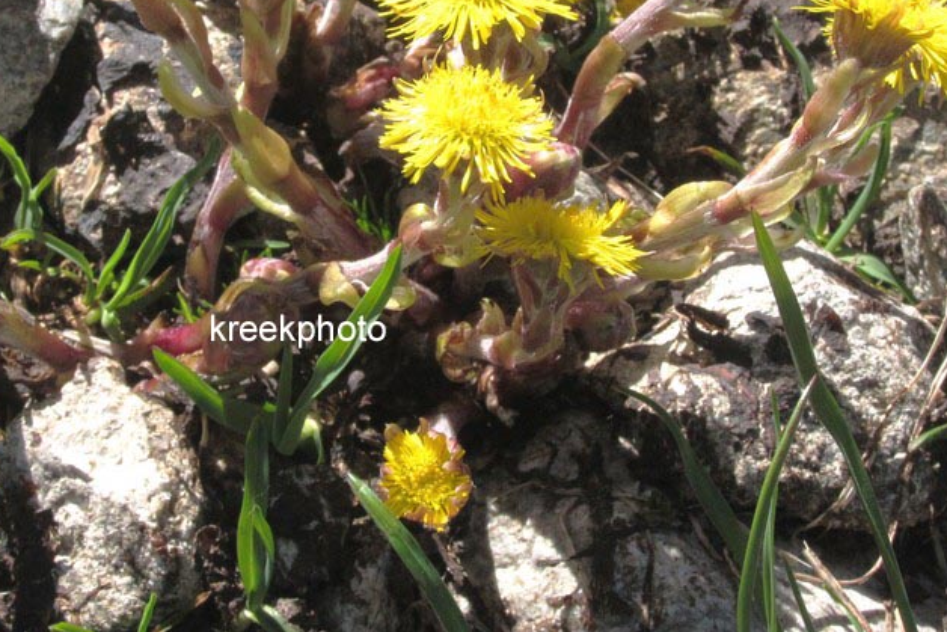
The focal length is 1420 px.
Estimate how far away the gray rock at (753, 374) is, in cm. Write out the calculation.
Edges: (588, 370), (937, 370)
Real size ≈ 5.4 cm
Size in the image = 937 − 588 = 349 px
Distance = focal length × real size ÷ size in the image = 1420 × 5.4 ÷ 349 = 22.0 cm
